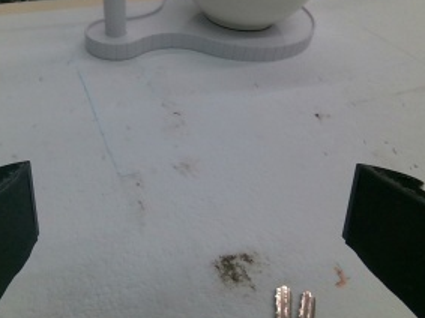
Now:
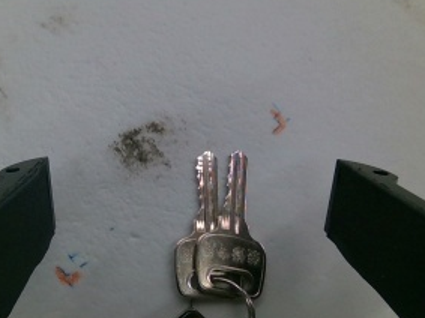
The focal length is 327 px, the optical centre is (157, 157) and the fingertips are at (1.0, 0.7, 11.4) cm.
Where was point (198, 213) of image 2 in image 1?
out of view
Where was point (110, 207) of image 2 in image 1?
[207, 309]
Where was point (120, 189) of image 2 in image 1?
[216, 297]
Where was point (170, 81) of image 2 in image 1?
[260, 227]
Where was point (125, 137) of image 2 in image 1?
[224, 259]
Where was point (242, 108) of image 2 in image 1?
[313, 260]
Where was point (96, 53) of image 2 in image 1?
[209, 194]
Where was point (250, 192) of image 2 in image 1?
out of view
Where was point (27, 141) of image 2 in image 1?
[153, 244]
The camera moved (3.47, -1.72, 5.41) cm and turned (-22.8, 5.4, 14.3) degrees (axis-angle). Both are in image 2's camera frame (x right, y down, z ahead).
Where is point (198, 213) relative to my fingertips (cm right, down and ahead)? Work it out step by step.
In image 1: out of view, so can't triangulate
Depth ≈ 11.8 cm
Right of the camera = (x - centre x) × depth / focal length = (198 - 157) × 11.8 / 327 = 1.5 cm
Down from the camera = (y - centre y) × depth / focal length = (213 - 157) × 11.8 / 327 = 2.0 cm
Offset = (right, down, depth) - fingertips = (1.5, 2.0, 11.8) - (1.0, 0.7, 11.4) = (0.5, 1.3, 0.4) cm
Between the fingers? maybe
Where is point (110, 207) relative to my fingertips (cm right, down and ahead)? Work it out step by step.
In image 1: (207, 309)
Lens distortion: small
Without the rotation = (207, 309) rotated by (22.8, -5.4, -14.3) degrees = (190, 158)
Disparity in x = 190 - 110 = 80 px
Pixels from centre = 190 - 157 = 33 px
Depth = (focal length × move right - pixels from centre × move ahead) / disparity = (327 × 3.47 - 33 × 5.41) / 80 = (1134.69 - 178.53) / 80 = 956.16 / 80 = 12.0 cm
Right of the camera = (x - centre x) × depth / focal length = (110 - 157) × 12.0 / 327 = -1.7 cm
Down from the camera = (y - centre y) × depth / focal length = (207 - 157) × 12.0 / 327 = 1.8 cm
Offset = (right, down, depth) - fingertips = (-1.7, 1.8, 12.0) - (1.0, 0.7, 11.4) = (-2.7, 1.1, 0.6) cm
Between the fingers? maybe
